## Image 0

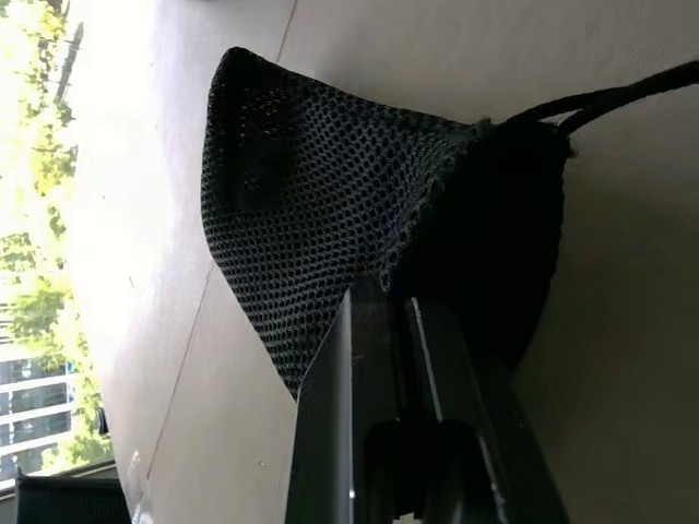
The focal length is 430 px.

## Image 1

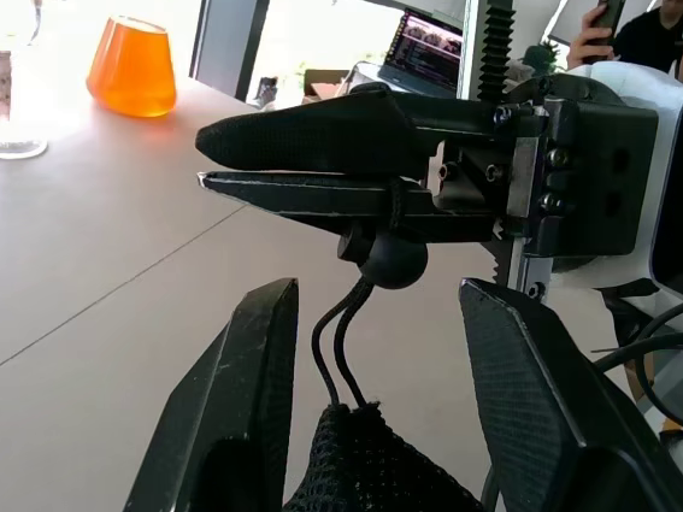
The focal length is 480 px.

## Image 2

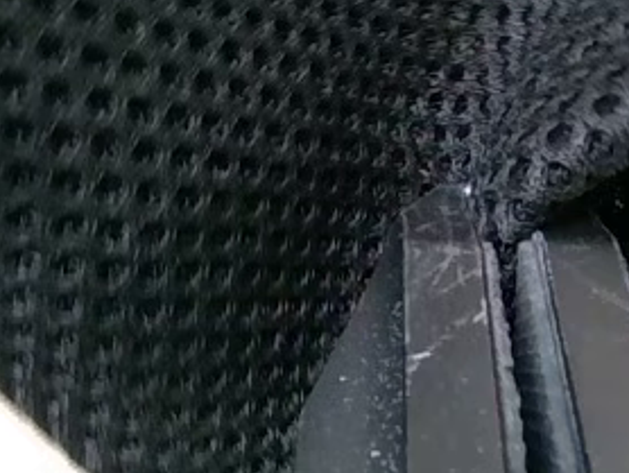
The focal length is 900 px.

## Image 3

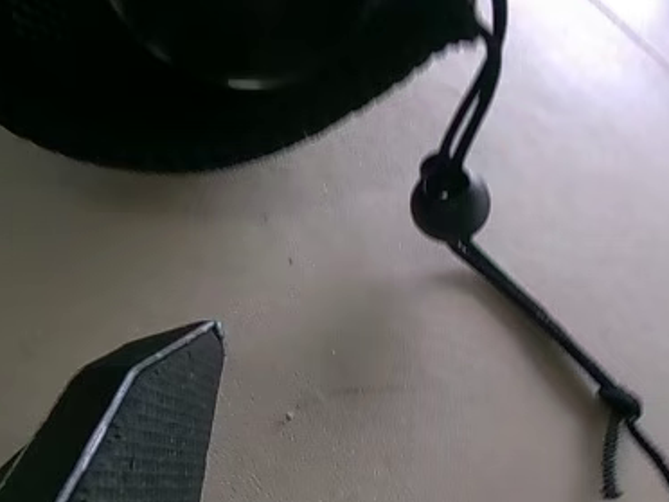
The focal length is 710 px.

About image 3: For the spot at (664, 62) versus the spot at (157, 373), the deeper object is the spot at (664, 62).
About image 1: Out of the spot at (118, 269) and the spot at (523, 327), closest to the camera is the spot at (523, 327).
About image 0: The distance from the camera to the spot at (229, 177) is 18.5cm.
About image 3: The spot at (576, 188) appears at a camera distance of 21.5cm.
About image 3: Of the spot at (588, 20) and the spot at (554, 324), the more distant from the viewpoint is the spot at (588, 20).
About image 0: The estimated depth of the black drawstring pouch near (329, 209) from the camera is 15.0cm.
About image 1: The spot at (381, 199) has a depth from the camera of 12.3cm.
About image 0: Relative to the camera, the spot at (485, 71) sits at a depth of 13.7cm.
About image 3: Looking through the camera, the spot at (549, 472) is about 15.5cm away.
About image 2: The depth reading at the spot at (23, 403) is 9.4cm.
